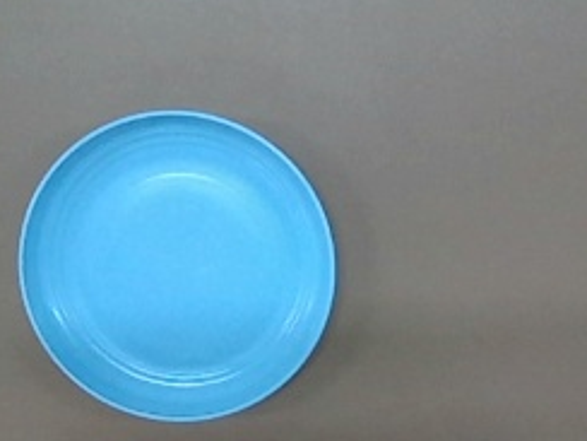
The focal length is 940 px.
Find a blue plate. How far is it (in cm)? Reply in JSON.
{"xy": [179, 251], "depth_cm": 60.3}
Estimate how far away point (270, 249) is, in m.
0.601
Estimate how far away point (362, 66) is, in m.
0.586
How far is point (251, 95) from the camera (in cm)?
58.7
